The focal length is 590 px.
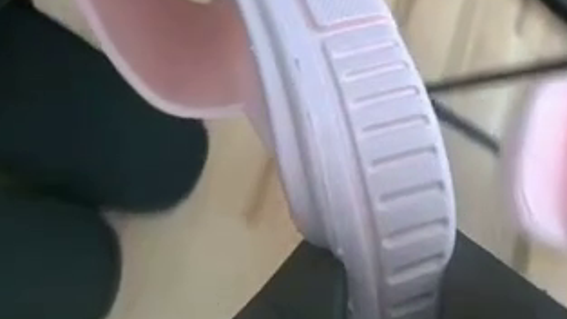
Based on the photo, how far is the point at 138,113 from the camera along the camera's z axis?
343 millimetres

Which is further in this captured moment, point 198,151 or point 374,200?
point 198,151

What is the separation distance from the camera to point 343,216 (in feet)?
0.291

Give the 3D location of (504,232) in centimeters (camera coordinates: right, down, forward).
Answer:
(20.3, 6.7, 52.6)

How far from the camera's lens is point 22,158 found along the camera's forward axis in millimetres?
311

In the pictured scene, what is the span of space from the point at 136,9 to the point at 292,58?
68mm

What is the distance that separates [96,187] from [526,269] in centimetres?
24.2

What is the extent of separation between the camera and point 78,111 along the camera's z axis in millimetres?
327

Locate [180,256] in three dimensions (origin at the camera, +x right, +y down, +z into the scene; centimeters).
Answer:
(-6.4, 6.0, 37.7)

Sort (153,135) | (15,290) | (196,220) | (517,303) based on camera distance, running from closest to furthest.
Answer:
(517,303)
(15,290)
(153,135)
(196,220)

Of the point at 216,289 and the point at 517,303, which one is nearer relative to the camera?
the point at 517,303

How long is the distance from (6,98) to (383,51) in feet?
0.883

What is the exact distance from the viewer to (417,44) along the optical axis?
495mm

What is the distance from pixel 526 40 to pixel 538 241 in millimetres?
327

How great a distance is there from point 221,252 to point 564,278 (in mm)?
212

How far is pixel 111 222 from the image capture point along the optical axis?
35.8cm

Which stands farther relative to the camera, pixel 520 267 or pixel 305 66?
pixel 520 267

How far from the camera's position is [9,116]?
1.015ft

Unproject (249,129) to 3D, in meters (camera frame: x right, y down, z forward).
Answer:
(-0.023, -0.021, 0.408)

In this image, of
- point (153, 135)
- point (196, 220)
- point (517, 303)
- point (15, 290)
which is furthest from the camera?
point (196, 220)

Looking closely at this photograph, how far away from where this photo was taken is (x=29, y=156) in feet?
1.026

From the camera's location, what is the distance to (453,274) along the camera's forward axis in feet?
0.270

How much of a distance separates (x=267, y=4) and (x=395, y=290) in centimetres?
4.9
